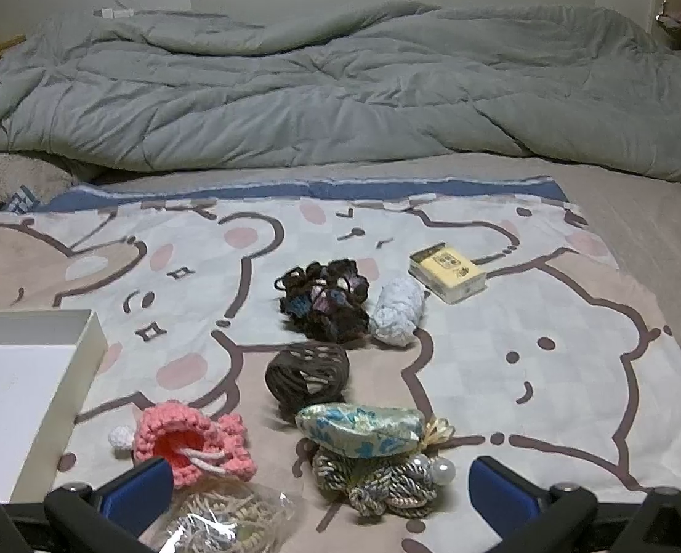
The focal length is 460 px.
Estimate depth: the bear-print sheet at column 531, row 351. 41.0 centimetres.
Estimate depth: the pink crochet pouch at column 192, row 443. 26.3 centimetres.
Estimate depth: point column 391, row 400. 37.2 centimetres.
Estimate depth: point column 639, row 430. 32.7 centimetres.
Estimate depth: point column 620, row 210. 66.7 centimetres.
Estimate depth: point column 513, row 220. 59.3 centimetres.
